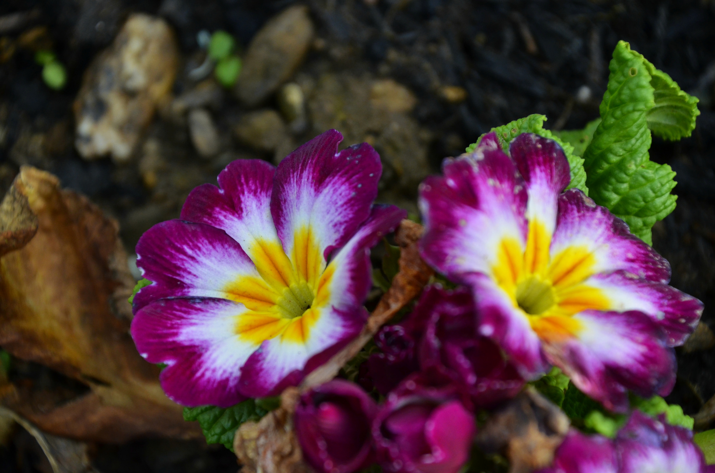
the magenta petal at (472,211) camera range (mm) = 117
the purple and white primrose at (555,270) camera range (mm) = 131
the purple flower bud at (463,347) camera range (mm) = 110
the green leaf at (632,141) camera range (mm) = 150
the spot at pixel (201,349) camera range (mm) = 129
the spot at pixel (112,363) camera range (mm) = 190
